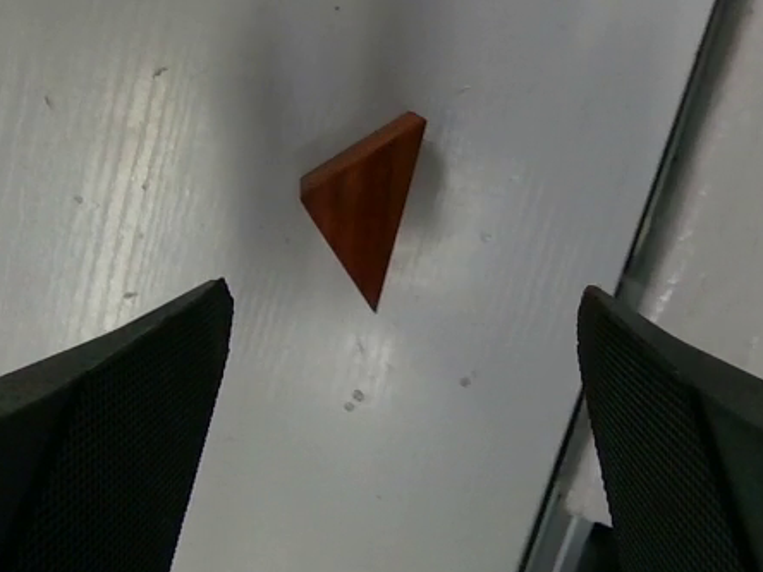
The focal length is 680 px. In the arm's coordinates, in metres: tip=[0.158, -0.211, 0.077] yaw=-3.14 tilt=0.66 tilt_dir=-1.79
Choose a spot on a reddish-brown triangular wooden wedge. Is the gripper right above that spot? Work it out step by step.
Reddish-brown triangular wooden wedge: at (354, 194)
Going straight down, the gripper lands at: (380, 238)
Gap right in the image ≈ -0.007 m
Gap up in the image ≈ 0.014 m
Image right, in the arm's axes = (cos(yaw), sin(yaw)) = (cos(-3.14), sin(-3.14)) = (-1.000, -0.002)
Image up, in the arm's axes = (-sin(yaw), cos(yaw)) = (0.002, -1.000)
Move = gap right * image right + gap up * image up = -0.007 * (-1.000, -0.002) + 0.014 * (0.002, -1.000) = (0.007, -0.014) m
Target = tip + move = (0.158, -0.211) + (0.007, -0.014) = (0.165, -0.225) m
Length of the move = sqrt(0.007^2 + (-0.014)^2) = 0.016 m
Lined up (within 0.02 m)? 0.016 < 0.02, so yes
